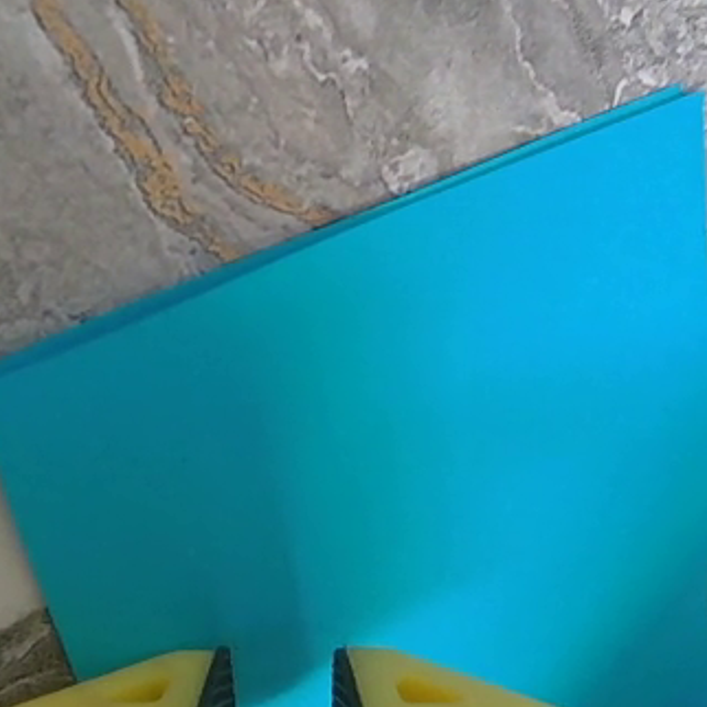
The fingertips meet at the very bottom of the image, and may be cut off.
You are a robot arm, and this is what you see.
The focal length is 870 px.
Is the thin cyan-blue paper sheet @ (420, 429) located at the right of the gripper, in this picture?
Yes.

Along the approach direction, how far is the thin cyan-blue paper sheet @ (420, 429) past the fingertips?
17 mm.

